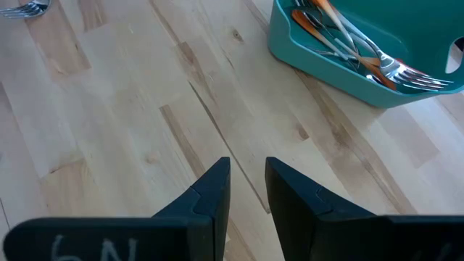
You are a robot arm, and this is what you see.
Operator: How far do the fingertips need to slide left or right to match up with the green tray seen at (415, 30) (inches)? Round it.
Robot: 9 right
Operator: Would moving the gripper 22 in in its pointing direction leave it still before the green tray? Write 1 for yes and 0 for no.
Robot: 0
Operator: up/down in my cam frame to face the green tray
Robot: up
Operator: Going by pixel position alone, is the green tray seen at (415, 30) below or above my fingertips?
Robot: above
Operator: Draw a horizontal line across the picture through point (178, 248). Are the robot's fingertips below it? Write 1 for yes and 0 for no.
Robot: 0
